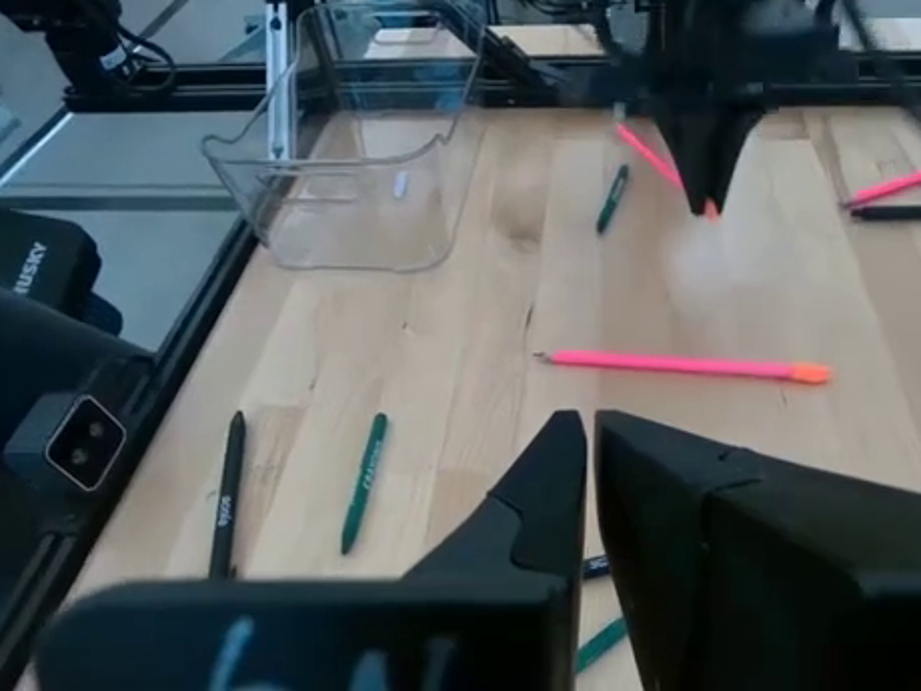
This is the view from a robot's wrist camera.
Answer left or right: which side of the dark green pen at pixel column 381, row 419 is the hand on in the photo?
right
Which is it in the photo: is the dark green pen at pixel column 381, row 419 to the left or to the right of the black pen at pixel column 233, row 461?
right
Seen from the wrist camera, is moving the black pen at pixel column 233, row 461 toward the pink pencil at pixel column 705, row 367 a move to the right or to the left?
right
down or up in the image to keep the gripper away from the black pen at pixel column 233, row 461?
up
